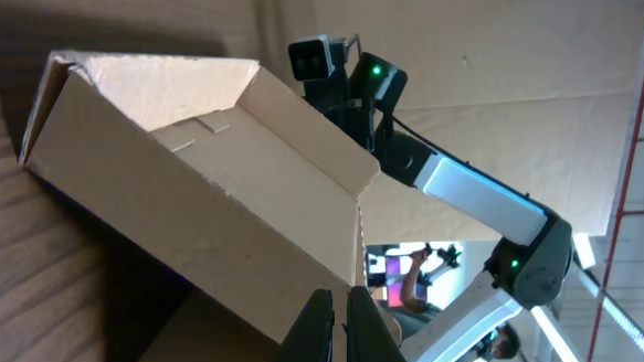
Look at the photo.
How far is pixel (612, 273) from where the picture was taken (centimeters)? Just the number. 318.7
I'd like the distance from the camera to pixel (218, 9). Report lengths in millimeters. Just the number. 298
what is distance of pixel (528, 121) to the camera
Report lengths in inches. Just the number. 36.3
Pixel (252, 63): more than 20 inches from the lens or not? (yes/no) No.
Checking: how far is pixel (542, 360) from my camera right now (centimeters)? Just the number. 391.6
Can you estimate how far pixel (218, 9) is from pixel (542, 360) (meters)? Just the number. 4.947
